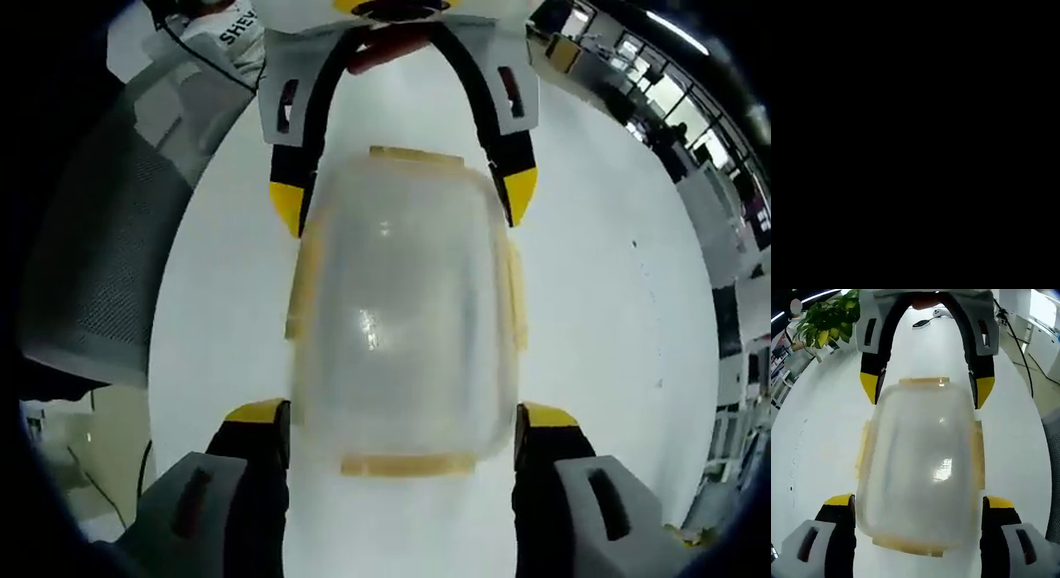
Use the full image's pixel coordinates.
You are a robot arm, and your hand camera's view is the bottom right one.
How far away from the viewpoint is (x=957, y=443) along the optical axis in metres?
0.17

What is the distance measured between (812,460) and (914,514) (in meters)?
0.25

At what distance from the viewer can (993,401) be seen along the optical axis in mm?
196

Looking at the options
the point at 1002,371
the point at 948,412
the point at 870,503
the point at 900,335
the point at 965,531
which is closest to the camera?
the point at 965,531

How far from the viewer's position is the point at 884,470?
0.578 ft

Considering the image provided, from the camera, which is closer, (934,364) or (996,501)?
(996,501)

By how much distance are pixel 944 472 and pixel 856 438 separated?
158mm

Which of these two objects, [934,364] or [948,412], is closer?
[948,412]

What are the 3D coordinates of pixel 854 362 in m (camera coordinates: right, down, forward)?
(-0.209, -0.241, 0.349)

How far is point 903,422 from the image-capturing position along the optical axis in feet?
0.67

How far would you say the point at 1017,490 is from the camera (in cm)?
12.8

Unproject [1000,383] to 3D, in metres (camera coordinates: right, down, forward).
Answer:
(0.178, -0.109, 0.213)

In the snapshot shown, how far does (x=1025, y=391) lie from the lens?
0.20 metres

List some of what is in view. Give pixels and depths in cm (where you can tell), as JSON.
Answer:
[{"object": "yellow latches", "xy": [977, 454], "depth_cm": 16.4}, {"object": "clear plastic food container", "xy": [920, 469]}, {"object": "white table", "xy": [819, 439], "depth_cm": 23.3}]

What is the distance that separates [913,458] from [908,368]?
20.8 cm

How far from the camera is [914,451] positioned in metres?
0.18

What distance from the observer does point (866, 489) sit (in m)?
0.17

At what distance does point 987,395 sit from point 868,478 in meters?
0.19
